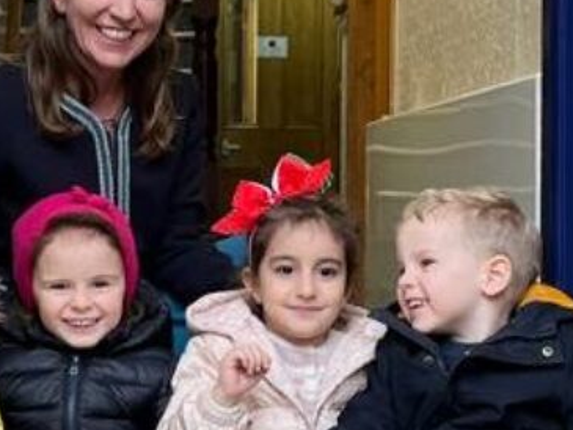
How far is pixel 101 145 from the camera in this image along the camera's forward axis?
103 inches

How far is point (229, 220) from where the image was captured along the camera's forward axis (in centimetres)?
248

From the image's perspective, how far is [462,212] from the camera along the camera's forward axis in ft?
7.80

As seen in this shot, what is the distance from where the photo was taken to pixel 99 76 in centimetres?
265

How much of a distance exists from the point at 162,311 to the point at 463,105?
3.73ft

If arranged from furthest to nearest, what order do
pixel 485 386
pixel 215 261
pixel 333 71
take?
pixel 333 71 → pixel 215 261 → pixel 485 386

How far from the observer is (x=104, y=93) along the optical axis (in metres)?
2.68

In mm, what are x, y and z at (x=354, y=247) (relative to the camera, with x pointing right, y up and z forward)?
(102, -49, 2410)

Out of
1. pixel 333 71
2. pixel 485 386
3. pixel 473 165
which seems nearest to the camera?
pixel 485 386

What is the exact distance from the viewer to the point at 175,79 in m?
2.79

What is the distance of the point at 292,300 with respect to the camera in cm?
234

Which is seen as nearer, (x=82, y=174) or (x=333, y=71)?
(x=82, y=174)

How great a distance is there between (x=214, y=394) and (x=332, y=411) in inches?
9.8

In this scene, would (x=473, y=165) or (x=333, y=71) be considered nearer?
(x=473, y=165)

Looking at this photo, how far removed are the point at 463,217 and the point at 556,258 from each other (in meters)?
0.26

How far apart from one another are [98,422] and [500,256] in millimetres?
648

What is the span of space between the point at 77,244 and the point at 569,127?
80 centimetres

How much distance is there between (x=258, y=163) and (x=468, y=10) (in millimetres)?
6908

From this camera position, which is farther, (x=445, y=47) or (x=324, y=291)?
(x=445, y=47)

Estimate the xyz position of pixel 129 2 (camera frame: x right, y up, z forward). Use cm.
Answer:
(-25, 34, 256)

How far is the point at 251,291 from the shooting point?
2.44 metres

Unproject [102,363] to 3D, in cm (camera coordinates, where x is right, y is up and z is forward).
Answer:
(-28, -22, 239)

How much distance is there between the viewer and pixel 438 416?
2.32 m
